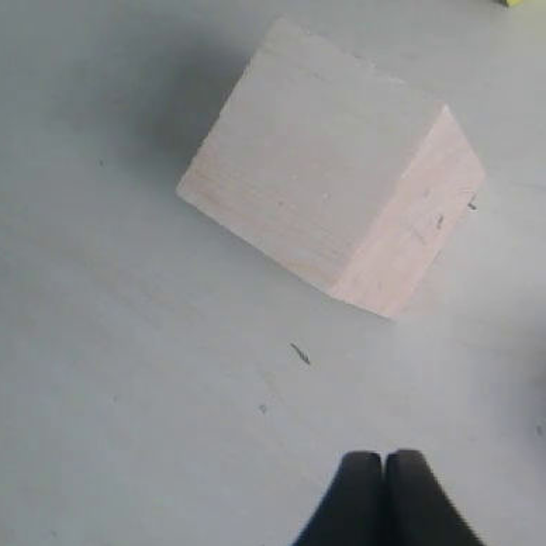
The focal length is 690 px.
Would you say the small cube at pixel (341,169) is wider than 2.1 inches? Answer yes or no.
Yes
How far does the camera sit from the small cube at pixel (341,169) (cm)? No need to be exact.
25
